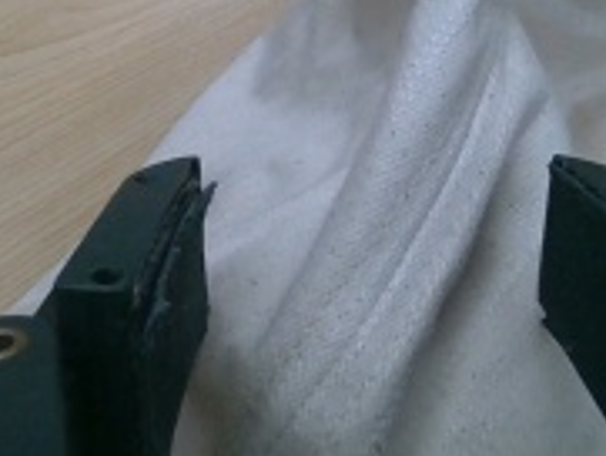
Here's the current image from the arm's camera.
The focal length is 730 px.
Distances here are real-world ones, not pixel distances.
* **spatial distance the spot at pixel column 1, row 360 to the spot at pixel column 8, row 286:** 14.5 centimeters
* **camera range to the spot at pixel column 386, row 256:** 11.7 centimeters
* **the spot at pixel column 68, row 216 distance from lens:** 21.0 centimeters
